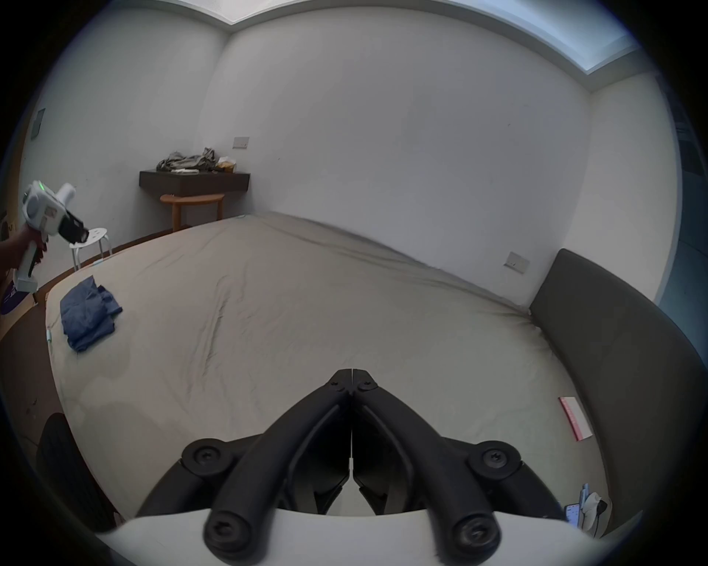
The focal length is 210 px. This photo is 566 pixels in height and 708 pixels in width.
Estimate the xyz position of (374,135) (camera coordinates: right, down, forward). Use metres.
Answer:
(0.125, -0.891, 1.057)

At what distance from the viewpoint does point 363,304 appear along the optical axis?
2.249ft

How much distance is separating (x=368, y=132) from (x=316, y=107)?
1.393 feet

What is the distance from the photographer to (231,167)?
4.027ft

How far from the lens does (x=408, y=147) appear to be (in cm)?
103.7

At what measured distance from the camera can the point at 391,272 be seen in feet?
3.235

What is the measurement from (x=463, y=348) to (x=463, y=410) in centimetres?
24.8

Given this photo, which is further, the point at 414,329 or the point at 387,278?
the point at 387,278

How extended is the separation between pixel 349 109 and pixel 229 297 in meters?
1.276

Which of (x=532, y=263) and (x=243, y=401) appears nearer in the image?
(x=243, y=401)

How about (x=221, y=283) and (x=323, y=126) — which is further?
(x=323, y=126)

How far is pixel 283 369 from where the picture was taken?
39.0 centimetres

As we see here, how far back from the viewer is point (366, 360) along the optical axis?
0.476 meters

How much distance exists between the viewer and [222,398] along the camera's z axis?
288 mm

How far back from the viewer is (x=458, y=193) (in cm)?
105.9

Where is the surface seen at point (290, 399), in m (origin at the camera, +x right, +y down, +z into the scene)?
(-0.117, 0.214, 0.336)

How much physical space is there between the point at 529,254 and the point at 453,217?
1.925ft

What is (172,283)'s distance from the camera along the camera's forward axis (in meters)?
0.476

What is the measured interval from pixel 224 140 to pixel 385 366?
204.1 cm

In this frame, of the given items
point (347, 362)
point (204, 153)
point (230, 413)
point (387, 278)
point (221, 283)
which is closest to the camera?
point (230, 413)

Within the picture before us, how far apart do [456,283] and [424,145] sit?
32.72 inches

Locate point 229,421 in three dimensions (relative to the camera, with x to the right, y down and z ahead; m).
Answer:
(-0.206, 0.229, 0.257)

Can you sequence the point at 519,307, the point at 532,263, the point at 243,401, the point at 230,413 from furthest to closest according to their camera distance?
1. the point at 519,307
2. the point at 532,263
3. the point at 243,401
4. the point at 230,413
